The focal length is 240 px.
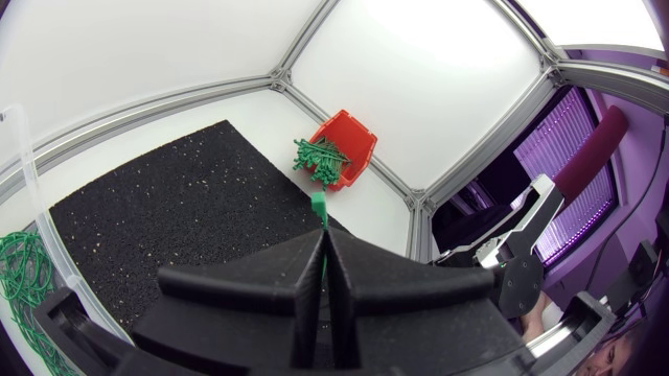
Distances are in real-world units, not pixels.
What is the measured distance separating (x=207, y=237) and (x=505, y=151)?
80.29 inches

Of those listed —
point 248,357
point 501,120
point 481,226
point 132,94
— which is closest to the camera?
point 248,357

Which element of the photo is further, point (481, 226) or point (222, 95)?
point (481, 226)

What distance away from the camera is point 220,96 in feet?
1.90

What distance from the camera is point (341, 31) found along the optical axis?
2.327 ft

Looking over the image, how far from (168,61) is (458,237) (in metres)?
1.24

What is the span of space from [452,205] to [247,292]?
1.46 m

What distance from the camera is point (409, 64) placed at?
68.1cm

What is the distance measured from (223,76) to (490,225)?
1.18 meters

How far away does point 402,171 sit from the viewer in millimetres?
838

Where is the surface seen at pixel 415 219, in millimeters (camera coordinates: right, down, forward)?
(296, 162, 724)

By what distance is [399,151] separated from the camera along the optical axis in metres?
0.81

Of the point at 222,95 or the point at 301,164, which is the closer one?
the point at 301,164

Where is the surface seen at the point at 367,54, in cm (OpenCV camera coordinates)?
(14.2, -38.5, 71.5)

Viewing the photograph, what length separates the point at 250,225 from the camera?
1.276 ft

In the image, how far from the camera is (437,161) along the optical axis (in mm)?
775

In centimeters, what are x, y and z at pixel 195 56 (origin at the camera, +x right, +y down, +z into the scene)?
(-29.6, -26.0, 44.1)

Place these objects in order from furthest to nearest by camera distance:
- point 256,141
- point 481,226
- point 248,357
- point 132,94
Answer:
point 481,226 → point 256,141 → point 132,94 → point 248,357

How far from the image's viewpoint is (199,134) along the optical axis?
448 millimetres

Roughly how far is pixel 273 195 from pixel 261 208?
0.05 meters

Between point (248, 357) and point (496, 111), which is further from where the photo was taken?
point (496, 111)

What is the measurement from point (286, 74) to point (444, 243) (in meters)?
1.02

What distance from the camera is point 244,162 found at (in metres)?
0.48
